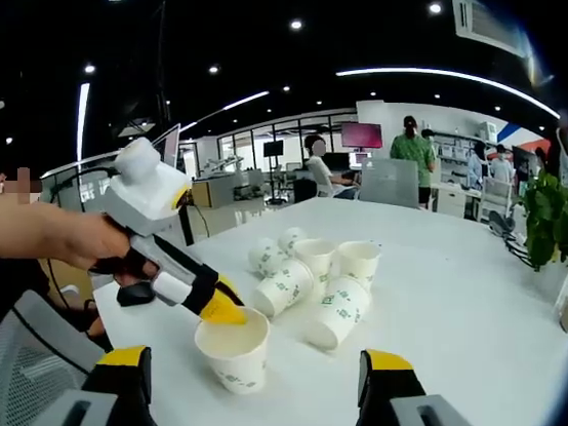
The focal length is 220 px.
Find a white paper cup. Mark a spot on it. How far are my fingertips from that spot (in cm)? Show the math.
Where the fingertips would meet: at (271, 335), depth ~ 12.8 cm
White paper cup: at (289, 285), depth ~ 31.3 cm
Ahead = object depth - fingertip depth = 31.3 - 12.8 = 18.5 cm
Right of the fingertips ~ 4.2 cm
Down from the fingertips ~ 0.2 cm
Straight-line distance = sqrt(ahead**2 + right**2 + down**2) = sqrt(18.5**2 + 4.2**2 + 0.2**2) = 19.0 cm
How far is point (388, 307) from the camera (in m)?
0.299
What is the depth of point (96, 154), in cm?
435.1
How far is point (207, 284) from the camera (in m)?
0.196
